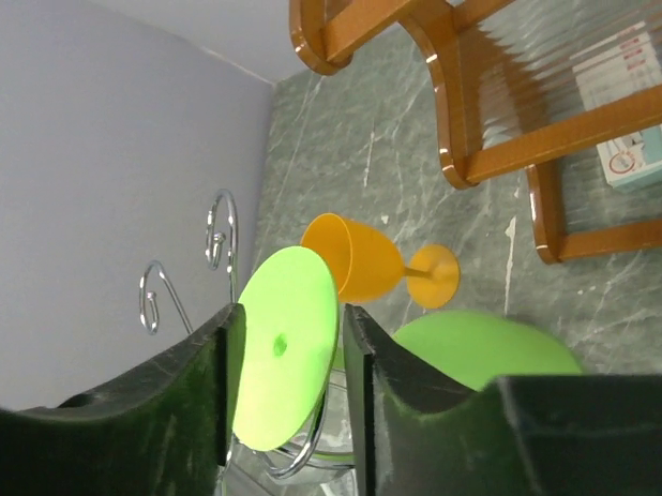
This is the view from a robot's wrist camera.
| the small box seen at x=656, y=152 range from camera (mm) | 336 |
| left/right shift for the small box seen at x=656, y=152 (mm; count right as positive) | +256 |
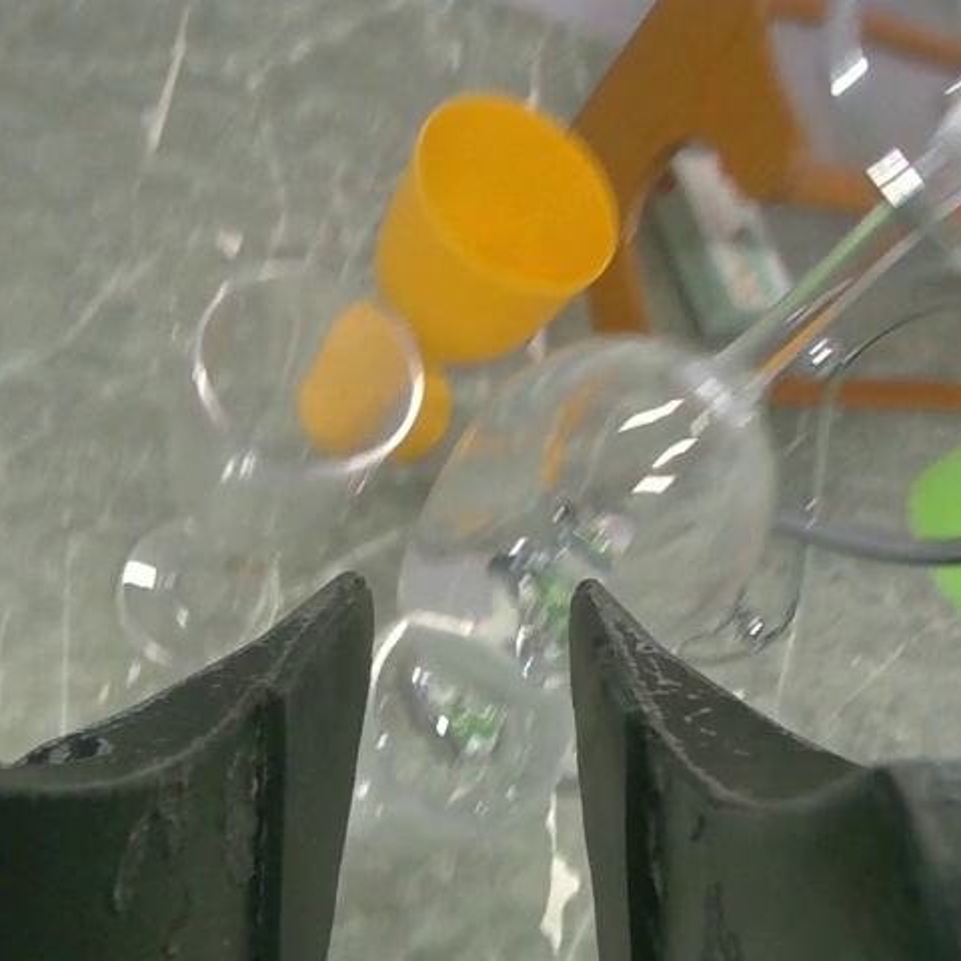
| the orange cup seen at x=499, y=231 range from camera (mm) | 372 |
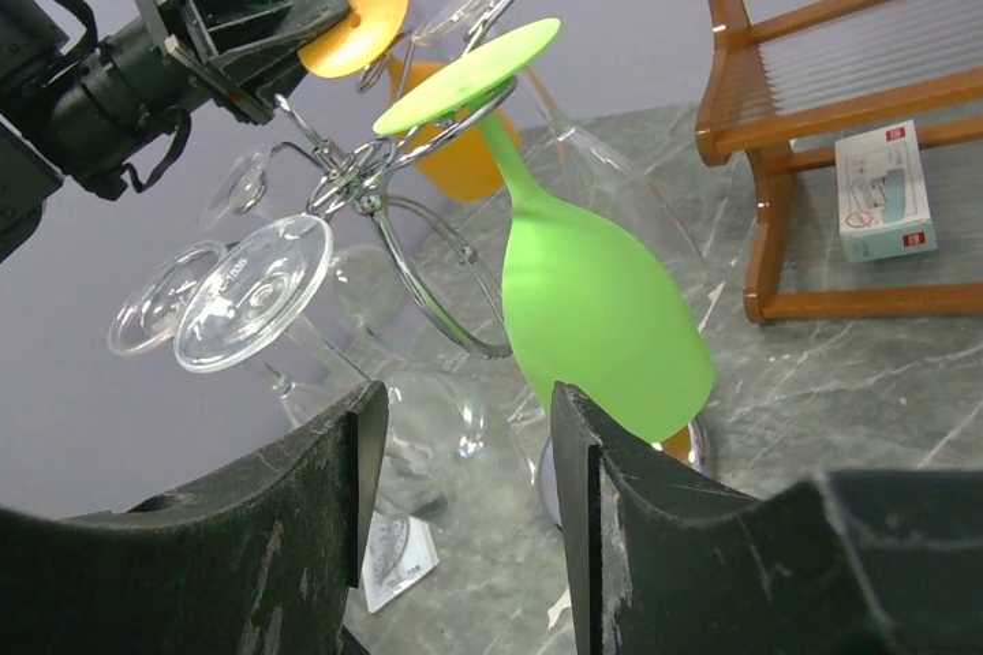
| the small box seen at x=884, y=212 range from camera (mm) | 423 |
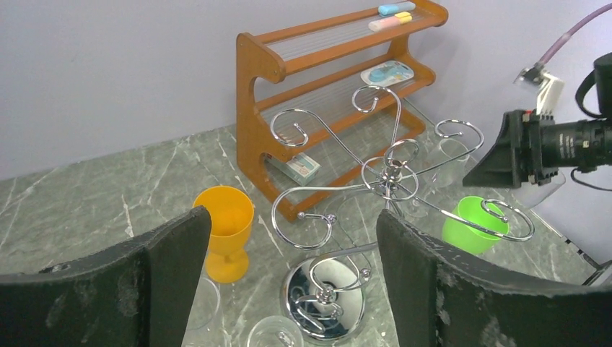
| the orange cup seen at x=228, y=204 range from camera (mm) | 471 |
